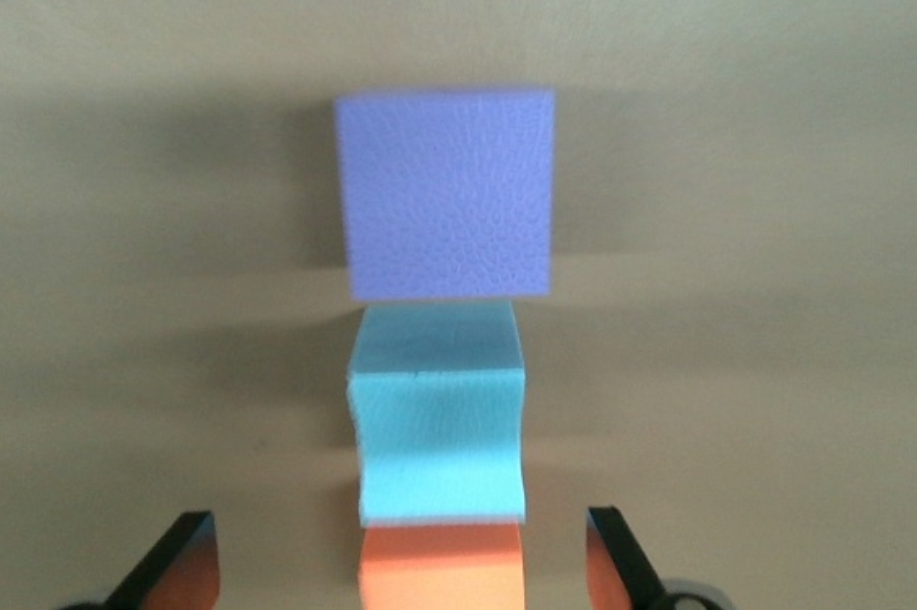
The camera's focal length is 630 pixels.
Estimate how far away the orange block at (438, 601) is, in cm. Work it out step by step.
True size ≈ 6.3 cm
Opposite edges: (362, 601), (525, 601)
Size in the image = 525 − 362 = 163 px
Depth = focal length × true size / size in the image = 630 × 6.3 / 163 = 24.3 cm
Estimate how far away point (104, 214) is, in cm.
25.1
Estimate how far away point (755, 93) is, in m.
0.23
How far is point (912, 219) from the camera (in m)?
0.25
